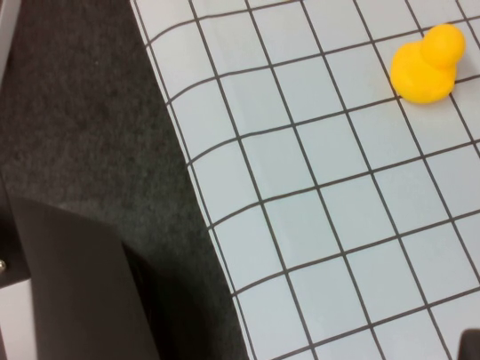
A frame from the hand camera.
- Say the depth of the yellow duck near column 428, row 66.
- The depth is 37.6 cm.
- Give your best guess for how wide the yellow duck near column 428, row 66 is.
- roughly 4.4 cm
